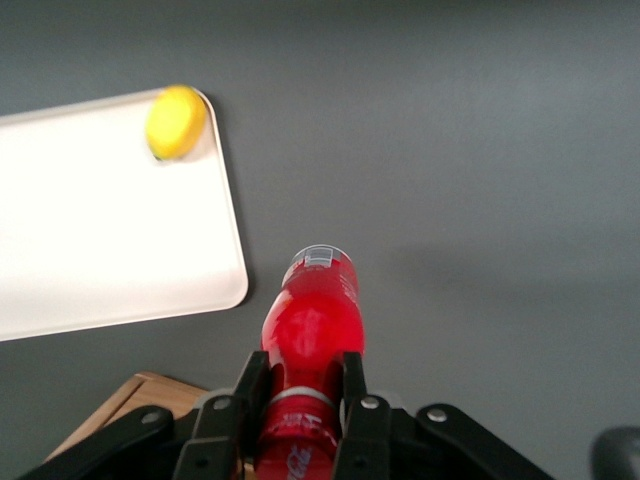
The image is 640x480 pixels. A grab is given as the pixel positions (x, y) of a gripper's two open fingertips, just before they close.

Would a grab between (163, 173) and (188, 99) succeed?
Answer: No

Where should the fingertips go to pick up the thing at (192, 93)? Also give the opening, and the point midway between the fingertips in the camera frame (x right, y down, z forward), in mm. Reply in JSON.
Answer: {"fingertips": [[148, 103], [211, 145]], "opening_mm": 85, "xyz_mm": [-165, -132, 438]}

